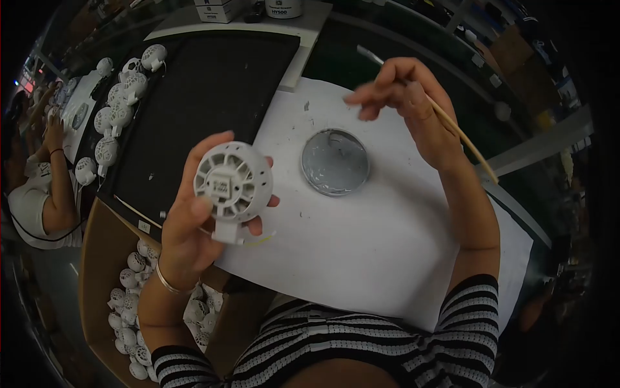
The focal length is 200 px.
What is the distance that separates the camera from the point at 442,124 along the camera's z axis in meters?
0.117

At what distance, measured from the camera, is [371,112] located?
15.5 centimetres

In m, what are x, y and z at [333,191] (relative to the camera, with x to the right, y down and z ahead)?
(0.049, -0.004, 0.272)

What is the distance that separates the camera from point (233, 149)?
0.133m

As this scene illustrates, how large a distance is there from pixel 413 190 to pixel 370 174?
7.8cm

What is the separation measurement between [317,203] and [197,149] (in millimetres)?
184

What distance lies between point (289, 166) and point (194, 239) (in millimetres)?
180

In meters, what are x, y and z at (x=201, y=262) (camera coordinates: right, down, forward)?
(-0.097, 0.067, 0.173)

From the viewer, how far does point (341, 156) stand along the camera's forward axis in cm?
28.2

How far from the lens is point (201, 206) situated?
0.404 feet

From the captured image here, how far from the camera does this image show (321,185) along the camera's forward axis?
0.272m

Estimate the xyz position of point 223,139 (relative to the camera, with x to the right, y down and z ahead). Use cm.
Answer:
(-5.8, -4.4, 14.4)

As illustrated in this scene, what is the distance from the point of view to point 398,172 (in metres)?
0.286

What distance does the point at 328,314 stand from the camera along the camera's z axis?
303mm

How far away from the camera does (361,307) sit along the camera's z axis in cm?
25.7
